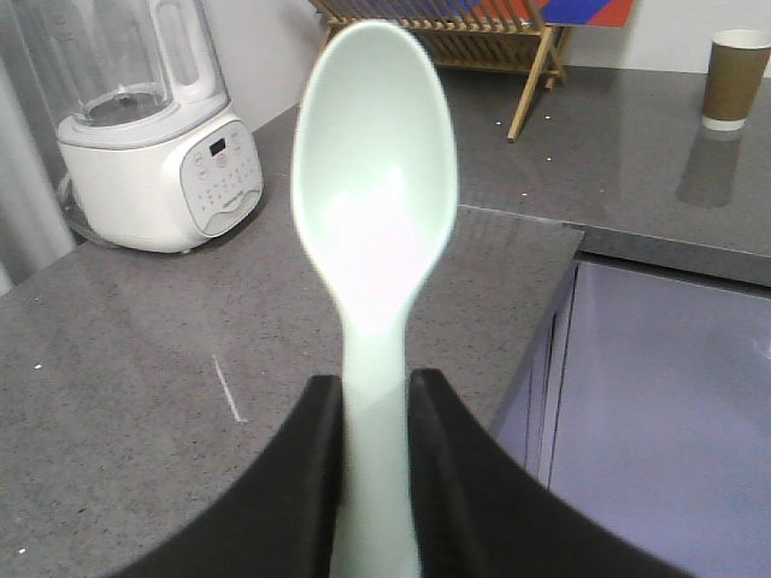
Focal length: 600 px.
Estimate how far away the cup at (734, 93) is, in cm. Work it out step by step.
Actual span: about 15.3 cm
Opposite edges: (729, 130), (743, 30)
Apparent span = sqrt((743 - 729)^2 + (130 - 30)^2) = 101 px
Distance = focal length * actual span / apparent span = 600 * 15.3 / 101 = 90.9 cm
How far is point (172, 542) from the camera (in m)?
0.066
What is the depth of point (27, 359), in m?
0.685
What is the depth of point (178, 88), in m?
0.784
